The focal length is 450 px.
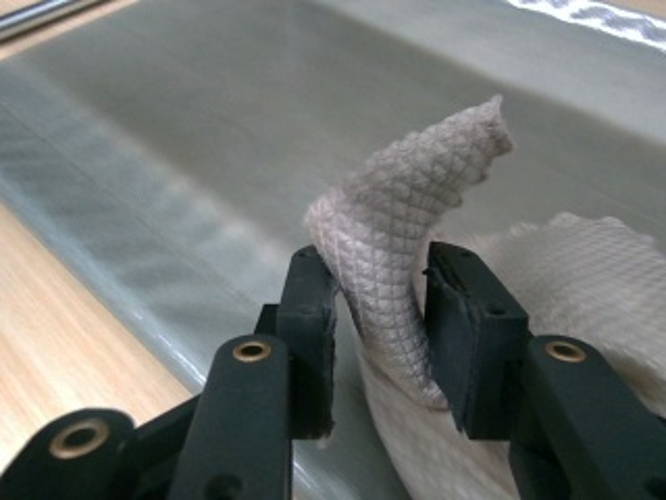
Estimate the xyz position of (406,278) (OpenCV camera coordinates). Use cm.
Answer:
(1.5, 0.6, 9.2)

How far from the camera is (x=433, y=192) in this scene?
0.284 feet

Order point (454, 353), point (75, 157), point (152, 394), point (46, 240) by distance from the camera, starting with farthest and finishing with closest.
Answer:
point (75, 157) → point (46, 240) → point (152, 394) → point (454, 353)

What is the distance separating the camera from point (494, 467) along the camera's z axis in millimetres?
86

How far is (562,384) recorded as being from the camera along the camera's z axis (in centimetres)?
6.2

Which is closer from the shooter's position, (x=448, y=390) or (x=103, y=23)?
(x=448, y=390)

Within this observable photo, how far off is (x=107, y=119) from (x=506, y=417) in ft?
0.66

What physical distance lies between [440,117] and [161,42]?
0.521 feet

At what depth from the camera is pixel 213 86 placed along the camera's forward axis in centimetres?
21.9

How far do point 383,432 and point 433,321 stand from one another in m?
0.03

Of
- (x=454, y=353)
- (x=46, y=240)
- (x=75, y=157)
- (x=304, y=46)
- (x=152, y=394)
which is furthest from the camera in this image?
(x=304, y=46)

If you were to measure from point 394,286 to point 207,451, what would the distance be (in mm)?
50

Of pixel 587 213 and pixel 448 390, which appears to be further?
pixel 587 213

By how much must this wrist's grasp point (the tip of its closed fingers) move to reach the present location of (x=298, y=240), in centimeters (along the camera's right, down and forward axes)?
(-2.2, -1.0, 4.4)

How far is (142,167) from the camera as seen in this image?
18.2 centimetres

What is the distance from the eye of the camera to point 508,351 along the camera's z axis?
0.245ft

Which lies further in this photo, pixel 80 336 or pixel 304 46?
pixel 304 46

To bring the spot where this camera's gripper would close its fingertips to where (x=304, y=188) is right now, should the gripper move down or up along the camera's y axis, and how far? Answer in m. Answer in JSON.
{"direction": "up", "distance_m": 0.030}

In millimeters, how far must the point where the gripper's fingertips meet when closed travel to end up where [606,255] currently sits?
77

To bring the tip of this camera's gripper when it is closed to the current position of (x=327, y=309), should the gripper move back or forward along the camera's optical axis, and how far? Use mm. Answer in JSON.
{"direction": "back", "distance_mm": 33}

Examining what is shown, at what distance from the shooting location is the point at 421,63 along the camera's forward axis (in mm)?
229

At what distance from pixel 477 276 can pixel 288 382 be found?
0.147 feet

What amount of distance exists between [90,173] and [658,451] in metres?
0.19

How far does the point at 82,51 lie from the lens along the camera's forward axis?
243mm

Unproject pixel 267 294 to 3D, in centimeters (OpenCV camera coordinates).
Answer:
(-2.0, 1.4, 14.2)

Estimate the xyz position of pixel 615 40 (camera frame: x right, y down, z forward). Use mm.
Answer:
(154, -114, 242)

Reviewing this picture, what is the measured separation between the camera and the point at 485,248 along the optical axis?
0.14 metres
